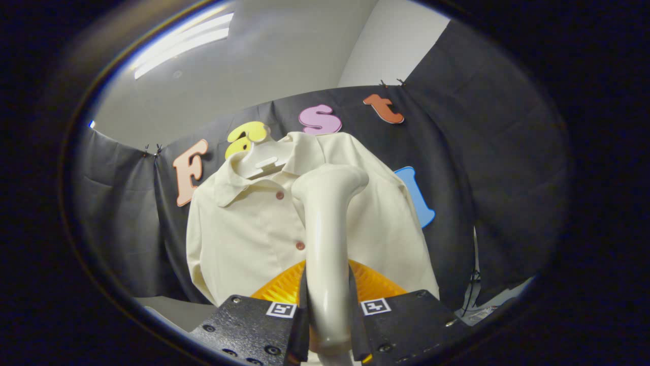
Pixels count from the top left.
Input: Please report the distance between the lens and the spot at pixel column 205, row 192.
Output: The spot at pixel column 205, row 192 sits about 0.270 m away.
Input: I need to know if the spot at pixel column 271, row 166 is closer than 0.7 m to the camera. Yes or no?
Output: yes
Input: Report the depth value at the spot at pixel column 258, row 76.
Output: The spot at pixel column 258, row 76 sits about 1.464 m away.
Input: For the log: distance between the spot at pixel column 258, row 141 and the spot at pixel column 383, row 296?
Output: Around 0.367 m, point to point.
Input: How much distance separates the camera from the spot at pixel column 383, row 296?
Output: That's 0.076 m.
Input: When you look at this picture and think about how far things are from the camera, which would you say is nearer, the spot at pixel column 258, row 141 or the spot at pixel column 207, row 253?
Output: Going with the spot at pixel column 207, row 253.
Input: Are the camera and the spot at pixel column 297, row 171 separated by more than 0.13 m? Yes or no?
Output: yes
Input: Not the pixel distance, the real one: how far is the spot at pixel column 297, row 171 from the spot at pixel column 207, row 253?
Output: approx 0.243 m
